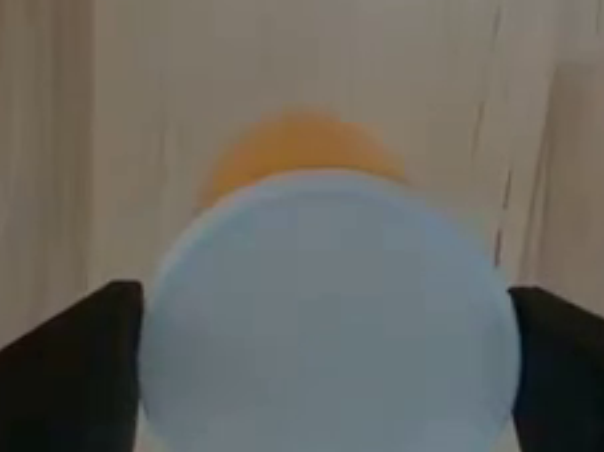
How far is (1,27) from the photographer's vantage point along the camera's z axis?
8.24 inches

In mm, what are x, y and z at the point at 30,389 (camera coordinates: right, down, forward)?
(-24, 14, 75)

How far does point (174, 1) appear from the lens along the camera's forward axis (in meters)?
0.208

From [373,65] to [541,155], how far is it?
0.154ft

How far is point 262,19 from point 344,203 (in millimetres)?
120

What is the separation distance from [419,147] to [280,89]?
3.7cm

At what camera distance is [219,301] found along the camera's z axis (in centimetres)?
10.1

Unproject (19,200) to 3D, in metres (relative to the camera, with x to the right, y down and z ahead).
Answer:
(-0.073, -0.007, 0.218)

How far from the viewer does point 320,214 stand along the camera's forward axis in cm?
10.0

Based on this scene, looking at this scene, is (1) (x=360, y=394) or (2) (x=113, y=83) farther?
(2) (x=113, y=83)

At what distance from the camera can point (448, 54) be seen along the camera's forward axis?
0.689ft

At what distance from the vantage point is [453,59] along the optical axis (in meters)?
0.210

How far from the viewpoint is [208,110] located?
21.3 centimetres

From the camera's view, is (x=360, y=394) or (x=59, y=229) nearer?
(x=360, y=394)

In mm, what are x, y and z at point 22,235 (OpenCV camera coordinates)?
(-72, 2, 220)

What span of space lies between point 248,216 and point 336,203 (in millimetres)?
10

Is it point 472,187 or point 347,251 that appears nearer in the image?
point 347,251

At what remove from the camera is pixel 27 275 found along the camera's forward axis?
0.727 feet

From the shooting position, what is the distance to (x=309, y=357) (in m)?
0.103

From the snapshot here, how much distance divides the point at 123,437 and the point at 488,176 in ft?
0.463

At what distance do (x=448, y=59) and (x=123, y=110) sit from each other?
0.081 metres
